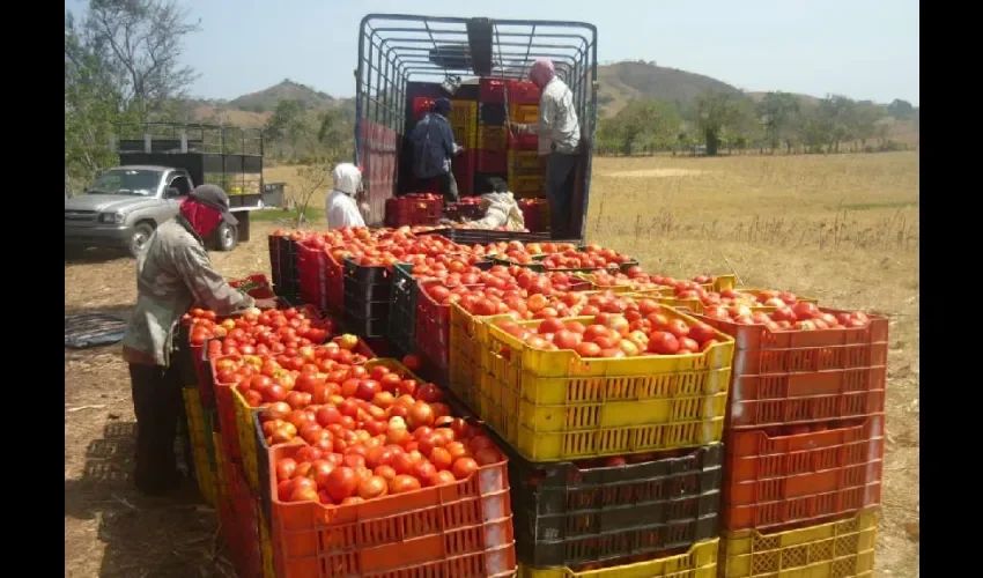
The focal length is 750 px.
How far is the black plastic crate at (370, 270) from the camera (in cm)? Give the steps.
Edges: (343, 266), (390, 277)
True size ≈ 31.4 cm
Apparent size = √((390 - 343)² + (277 - 266)²) = 48 px
Distance = focal length × true size / apparent size = 750 × 31.4 / 48 = 490.6 cm
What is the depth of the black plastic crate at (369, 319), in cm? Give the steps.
Edges: (344, 319), (388, 319)
True size ≈ 29.4 cm
Apparent size = 388 - 344 = 44 px
Distance = focal length × true size / apparent size = 750 × 29.4 / 44 = 501.1 cm
